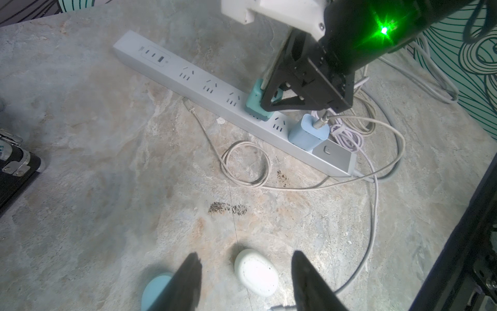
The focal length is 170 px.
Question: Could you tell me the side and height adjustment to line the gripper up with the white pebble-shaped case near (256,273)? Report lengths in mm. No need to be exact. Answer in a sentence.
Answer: In the plane normal to the approach direction, the tool must move to align with the white pebble-shaped case near (256,273) by 14 millimeters to the right and 126 millimeters down.

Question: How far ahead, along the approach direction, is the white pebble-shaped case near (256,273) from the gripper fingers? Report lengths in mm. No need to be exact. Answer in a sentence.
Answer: The forward distance from the fingertips along the gripper's axis to the white pebble-shaped case near (256,273) is 69 millimeters.

